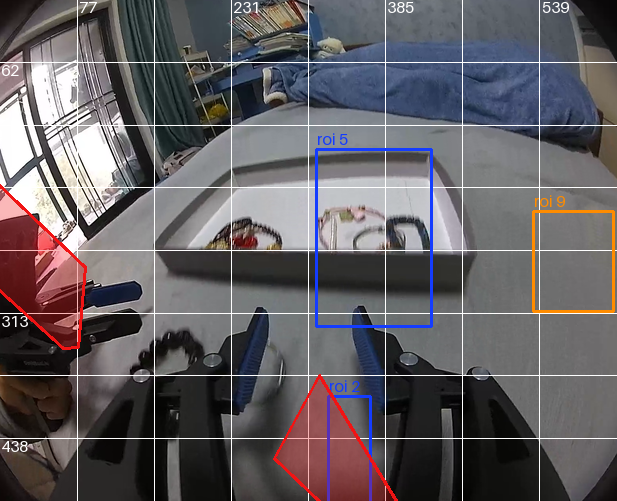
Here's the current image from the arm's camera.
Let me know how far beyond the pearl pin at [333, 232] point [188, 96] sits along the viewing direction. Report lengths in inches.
54.7
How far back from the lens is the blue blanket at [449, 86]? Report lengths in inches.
23.4
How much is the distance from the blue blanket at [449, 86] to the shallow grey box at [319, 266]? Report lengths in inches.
34.0
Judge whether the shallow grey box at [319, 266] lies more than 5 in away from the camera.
yes
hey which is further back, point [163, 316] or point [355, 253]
point [163, 316]
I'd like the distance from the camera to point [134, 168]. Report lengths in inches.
66.3
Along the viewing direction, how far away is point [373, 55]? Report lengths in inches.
33.3
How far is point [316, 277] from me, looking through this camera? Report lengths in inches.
7.3
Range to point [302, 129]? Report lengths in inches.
25.2
